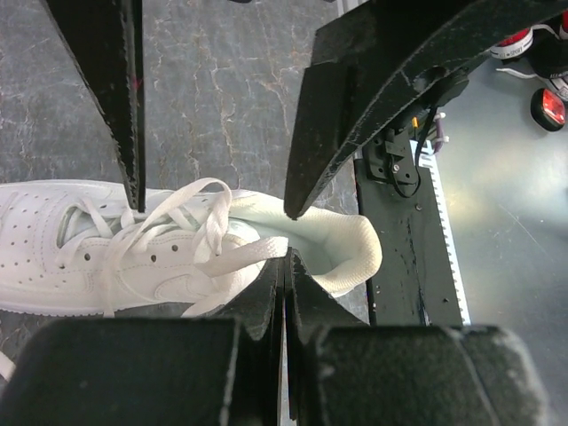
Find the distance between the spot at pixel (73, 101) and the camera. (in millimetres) Approximately 308 mm.
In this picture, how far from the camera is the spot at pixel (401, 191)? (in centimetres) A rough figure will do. Approximately 42 cm.
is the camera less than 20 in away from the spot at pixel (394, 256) Yes.
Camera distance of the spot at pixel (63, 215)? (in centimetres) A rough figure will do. Approximately 21 cm.
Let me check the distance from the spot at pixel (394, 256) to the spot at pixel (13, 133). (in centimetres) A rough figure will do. Approximately 37 cm.
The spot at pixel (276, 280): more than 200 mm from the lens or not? No.
